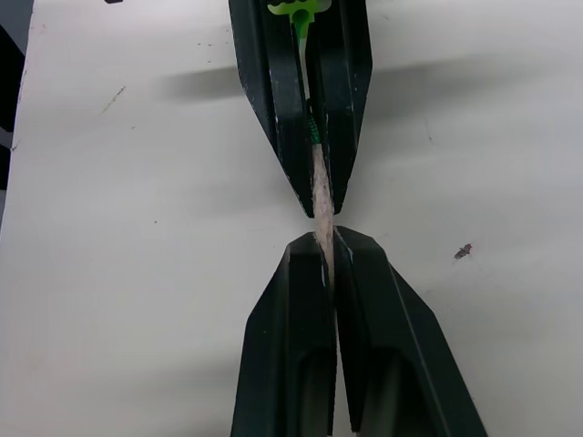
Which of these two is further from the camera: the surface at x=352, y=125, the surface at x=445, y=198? The surface at x=445, y=198.
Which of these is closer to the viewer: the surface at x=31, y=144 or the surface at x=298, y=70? The surface at x=298, y=70.
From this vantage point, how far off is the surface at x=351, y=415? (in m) 0.069 metres.
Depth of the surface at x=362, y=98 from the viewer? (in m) 0.094 metres.
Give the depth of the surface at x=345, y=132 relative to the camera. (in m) 0.094 metres.
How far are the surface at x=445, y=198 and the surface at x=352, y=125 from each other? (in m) 0.052 metres.
